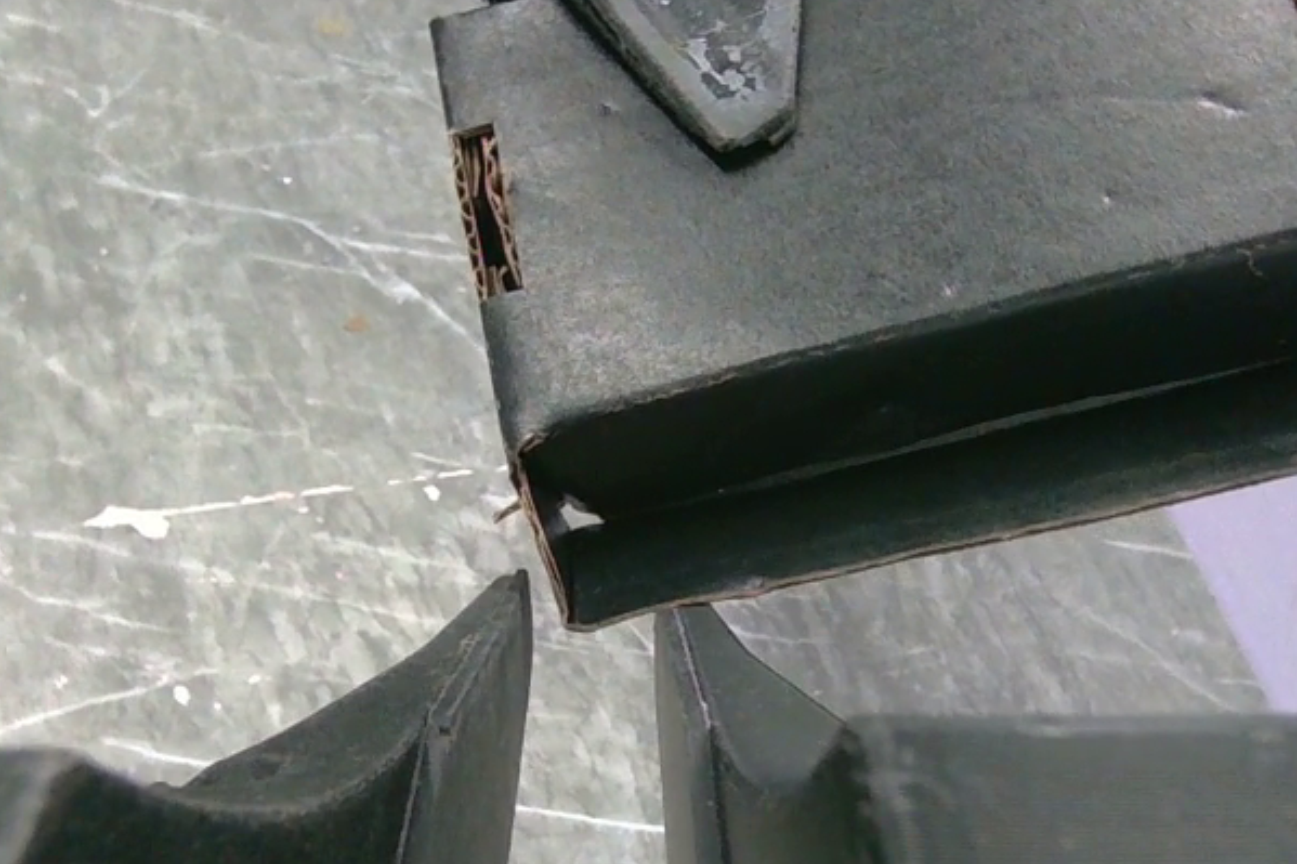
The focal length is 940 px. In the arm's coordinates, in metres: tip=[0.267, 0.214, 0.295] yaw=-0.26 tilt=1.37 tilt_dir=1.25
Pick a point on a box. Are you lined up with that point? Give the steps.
Box: at (940, 330)
Going straight down, the gripper lands at: (593, 600)
Gap right in the image ≈ 0.034 m
Gap up in the image ≈ 0.023 m
Image right, in the arm's axes = (cos(yaw), sin(yaw)) = (cos(-0.26), sin(-0.26)) = (0.966, -0.257)
Image up, in the arm's axes = (-sin(yaw), cos(yaw)) = (0.257, 0.966)
Move = gap right * image right + gap up * image up = 0.034 * (0.966, -0.257) + 0.023 * (0.257, 0.966) = (0.039, 0.013) m
New position = tip + move = (0.267, 0.214) + (0.039, 0.013) = (0.306, 0.227) m
Distance to move = sqrt(0.039^2 + 0.013^2) = 0.041 m
Lined up (within 0.02 m)? 0.041 >= 0.02, so no
